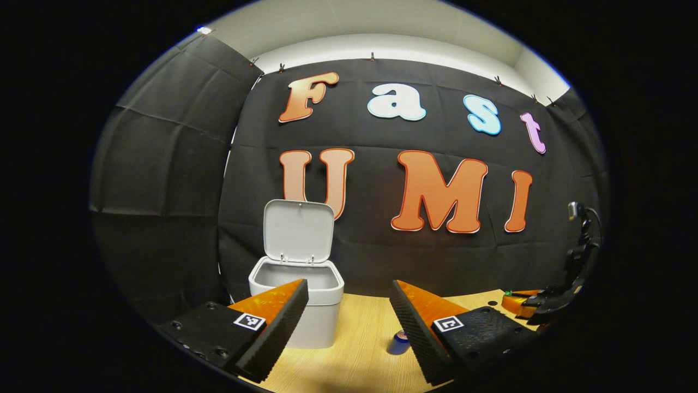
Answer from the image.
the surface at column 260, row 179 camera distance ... 759 millimeters
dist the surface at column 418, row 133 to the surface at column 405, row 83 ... 339 millimeters
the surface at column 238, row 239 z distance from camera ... 718 millimeters
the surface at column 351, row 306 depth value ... 635 millimeters
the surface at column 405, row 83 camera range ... 641 millimeters
